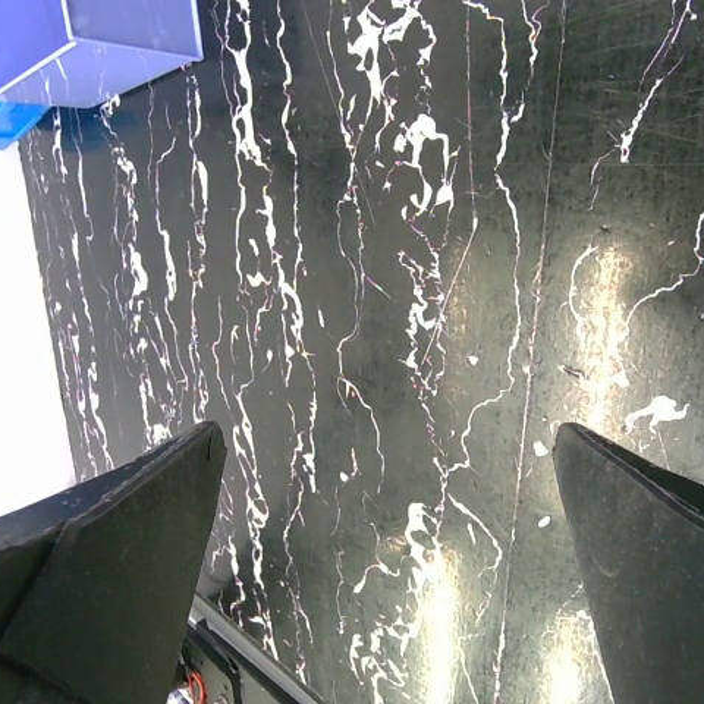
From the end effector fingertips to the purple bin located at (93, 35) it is 283 millimetres.
